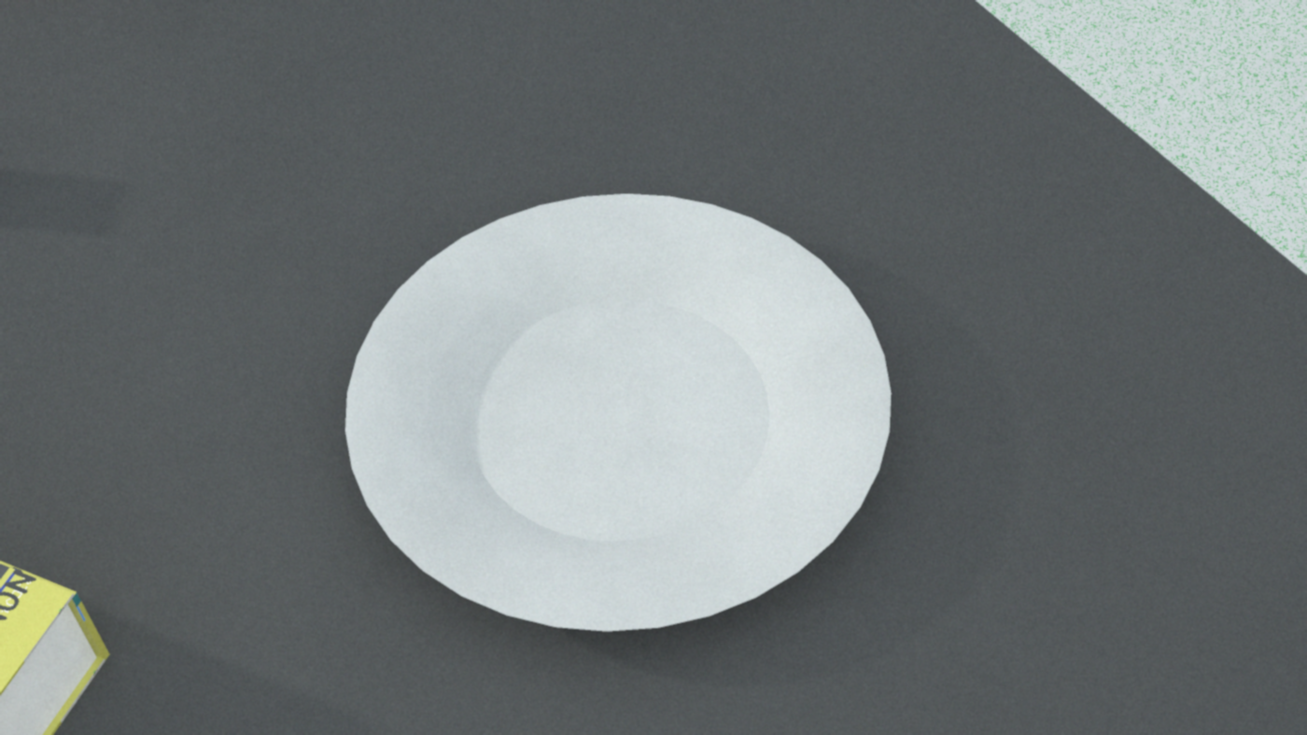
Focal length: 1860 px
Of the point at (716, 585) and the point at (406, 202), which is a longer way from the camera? It's the point at (406, 202).
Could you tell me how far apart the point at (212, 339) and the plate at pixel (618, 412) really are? 0.13 m
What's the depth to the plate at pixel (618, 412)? Roughly 0.52 m from the viewpoint.
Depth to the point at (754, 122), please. Depth: 0.60 m.
